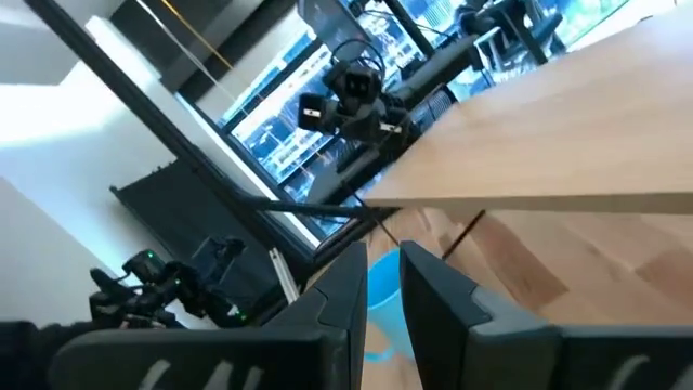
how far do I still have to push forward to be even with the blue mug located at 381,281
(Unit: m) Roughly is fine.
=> approx. 0.24 m
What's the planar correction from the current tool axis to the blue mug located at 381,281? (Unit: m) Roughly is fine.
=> right: 0.02 m; down: 0.17 m
